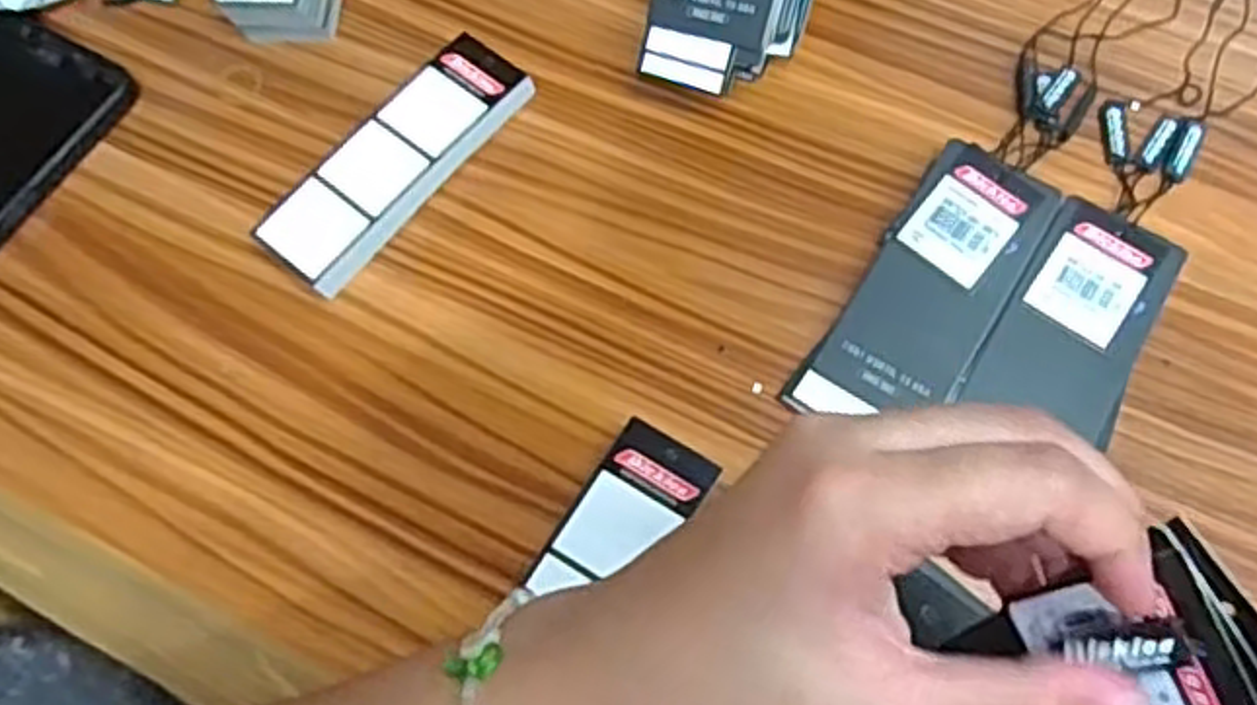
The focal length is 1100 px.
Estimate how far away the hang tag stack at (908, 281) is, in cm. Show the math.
Edge pixels: (978, 145), (804, 412)
Physical span ≈ 12.0 cm
Apparent span = √((978 − 804)² + (412 − 145)²) = 319 px
Distance = focal length × physical span ÷ apparent span = 1100 × 12.0 ÷ 319 = 41.4 cm
